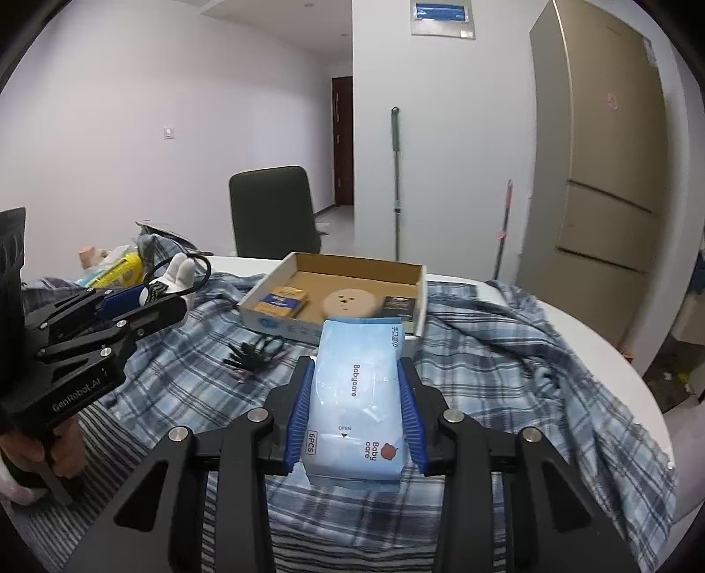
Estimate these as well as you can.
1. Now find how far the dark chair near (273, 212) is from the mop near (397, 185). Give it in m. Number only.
0.654
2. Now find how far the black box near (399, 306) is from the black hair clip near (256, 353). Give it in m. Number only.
0.192
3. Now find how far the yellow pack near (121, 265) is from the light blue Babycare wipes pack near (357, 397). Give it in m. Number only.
0.451
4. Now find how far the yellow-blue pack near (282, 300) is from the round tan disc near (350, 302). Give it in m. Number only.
0.102
